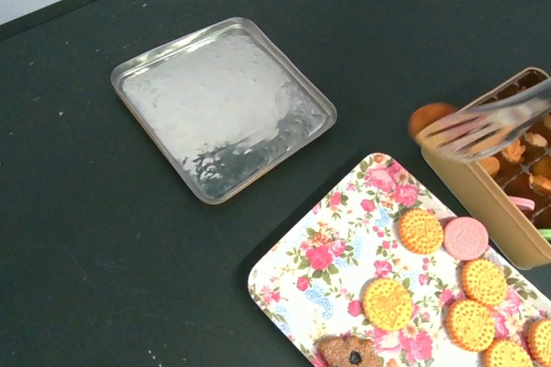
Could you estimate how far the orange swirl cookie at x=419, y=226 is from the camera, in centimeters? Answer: That's 38.5 cm.
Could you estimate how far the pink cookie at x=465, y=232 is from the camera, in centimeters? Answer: That's 38.6 cm.
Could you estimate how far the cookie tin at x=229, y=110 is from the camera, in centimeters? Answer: That's 40.8 cm.
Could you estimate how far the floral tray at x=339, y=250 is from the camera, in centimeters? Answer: That's 36.9 cm.
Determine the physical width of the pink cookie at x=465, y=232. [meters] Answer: Approximately 0.043 m.
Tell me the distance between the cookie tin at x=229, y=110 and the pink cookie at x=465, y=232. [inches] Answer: 11.0 in
